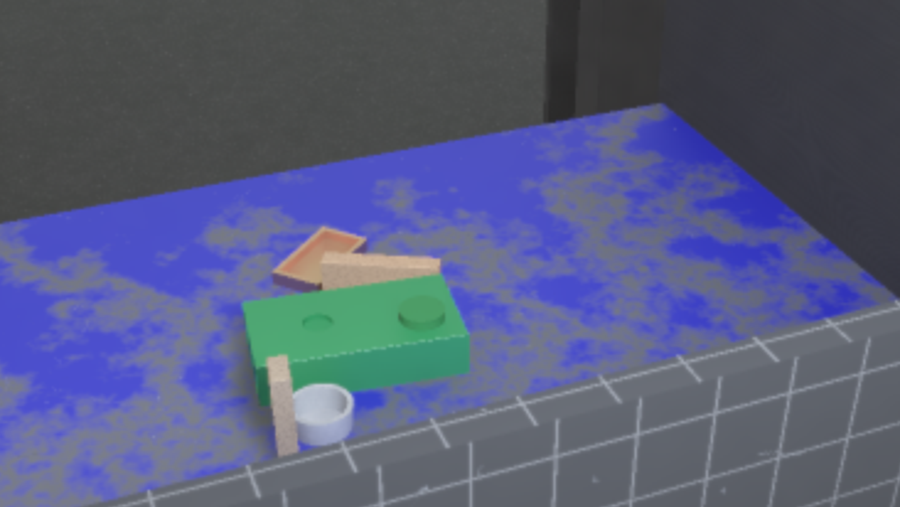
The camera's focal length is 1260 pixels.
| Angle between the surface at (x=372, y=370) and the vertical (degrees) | 0° |
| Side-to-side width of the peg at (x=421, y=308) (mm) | 41 mm |
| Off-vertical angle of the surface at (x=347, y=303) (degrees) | 90° |
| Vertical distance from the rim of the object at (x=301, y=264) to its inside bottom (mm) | 9 mm |
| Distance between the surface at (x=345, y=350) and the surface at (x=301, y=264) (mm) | 207 mm |
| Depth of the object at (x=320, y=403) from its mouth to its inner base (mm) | 21 mm |
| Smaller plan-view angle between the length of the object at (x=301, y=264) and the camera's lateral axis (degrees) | 63° |
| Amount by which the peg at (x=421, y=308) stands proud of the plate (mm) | 9 mm |
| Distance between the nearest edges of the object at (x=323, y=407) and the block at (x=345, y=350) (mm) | 12 mm |
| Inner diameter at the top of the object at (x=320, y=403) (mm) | 45 mm |
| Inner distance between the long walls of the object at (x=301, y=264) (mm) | 42 mm |
